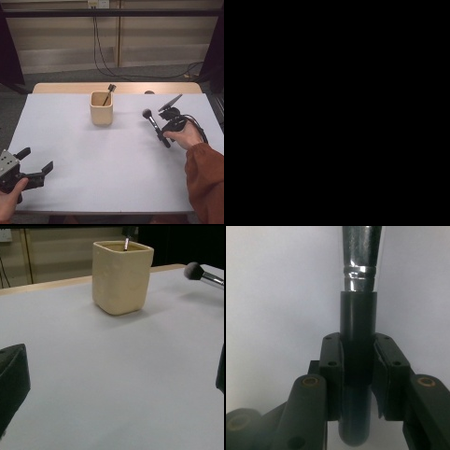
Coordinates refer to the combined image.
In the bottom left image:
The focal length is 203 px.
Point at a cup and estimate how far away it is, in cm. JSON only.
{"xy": [121, 276], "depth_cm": 31.1}
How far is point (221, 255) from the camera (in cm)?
110.5
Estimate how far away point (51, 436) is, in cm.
17.4
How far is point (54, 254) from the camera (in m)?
1.512
